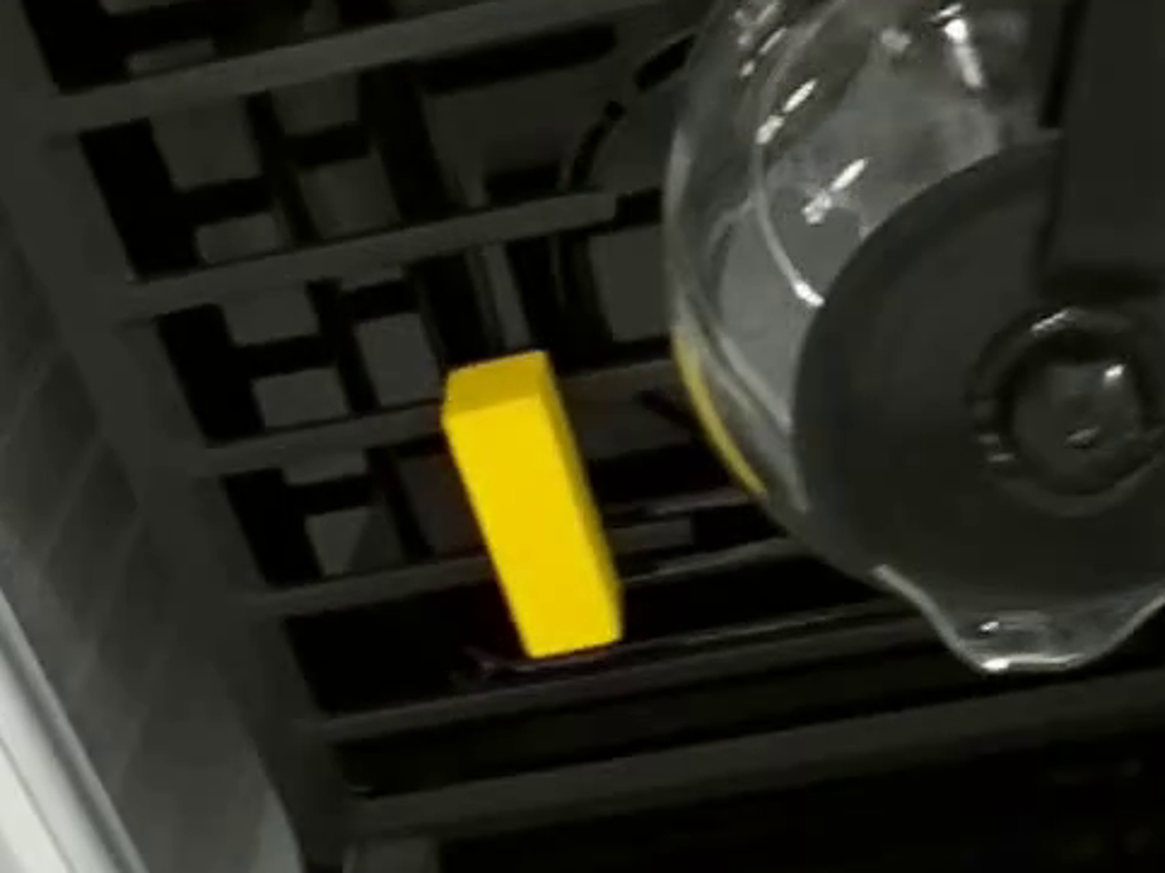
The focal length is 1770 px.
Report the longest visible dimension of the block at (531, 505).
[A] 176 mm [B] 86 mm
B
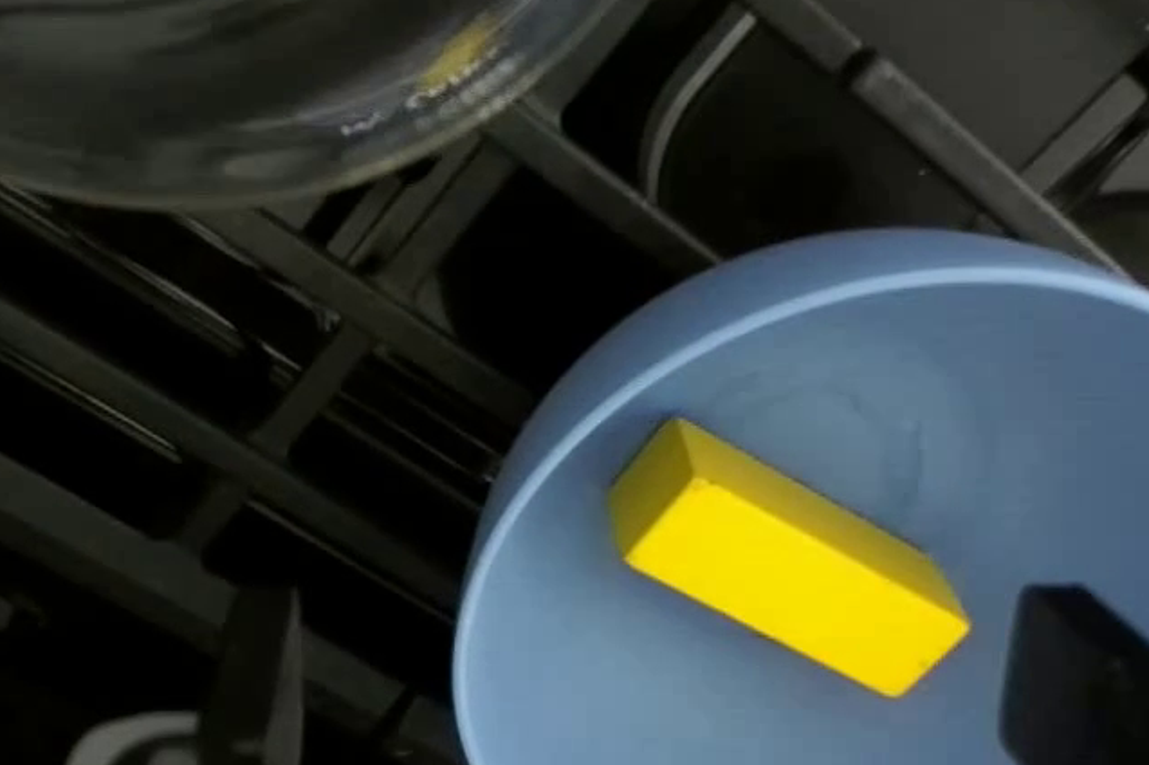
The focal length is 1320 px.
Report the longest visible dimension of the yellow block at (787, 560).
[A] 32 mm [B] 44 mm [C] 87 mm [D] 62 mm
C
